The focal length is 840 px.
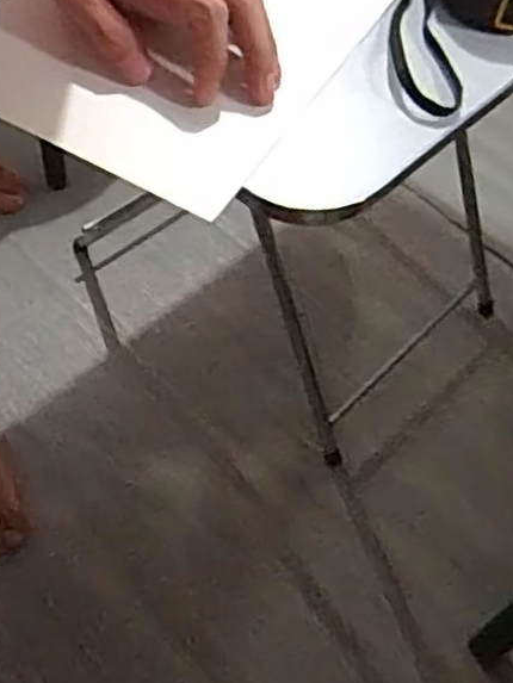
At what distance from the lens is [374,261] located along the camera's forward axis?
120.7 centimetres

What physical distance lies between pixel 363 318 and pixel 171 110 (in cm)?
77.1

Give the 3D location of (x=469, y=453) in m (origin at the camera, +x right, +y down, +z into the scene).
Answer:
(0.257, 0.134, 1.075)

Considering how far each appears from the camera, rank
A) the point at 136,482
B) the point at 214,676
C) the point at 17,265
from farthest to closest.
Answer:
the point at 17,265
the point at 136,482
the point at 214,676

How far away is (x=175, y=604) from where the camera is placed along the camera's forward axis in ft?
3.097

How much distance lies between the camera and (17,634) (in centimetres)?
91.9

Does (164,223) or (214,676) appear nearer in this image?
(214,676)

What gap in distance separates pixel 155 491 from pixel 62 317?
0.281 meters

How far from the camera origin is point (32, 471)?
1.002 meters

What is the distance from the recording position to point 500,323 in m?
1.180

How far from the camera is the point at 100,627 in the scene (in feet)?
3.066

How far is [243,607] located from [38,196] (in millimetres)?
649

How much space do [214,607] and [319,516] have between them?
0.527 feet

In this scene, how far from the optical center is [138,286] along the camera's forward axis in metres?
1.156

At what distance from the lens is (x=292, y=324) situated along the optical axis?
93.0cm

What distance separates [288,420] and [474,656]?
32.6 centimetres

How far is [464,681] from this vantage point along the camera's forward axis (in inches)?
36.57

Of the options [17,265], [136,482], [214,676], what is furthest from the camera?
[17,265]

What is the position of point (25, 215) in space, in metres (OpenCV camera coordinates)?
(-0.342, -0.187, 1.192)

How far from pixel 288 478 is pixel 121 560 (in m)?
0.219

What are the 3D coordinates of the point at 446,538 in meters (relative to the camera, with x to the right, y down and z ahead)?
(0.213, 0.222, 1.009)

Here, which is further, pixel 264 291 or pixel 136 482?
pixel 264 291

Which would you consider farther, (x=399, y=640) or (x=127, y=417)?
(x=127, y=417)
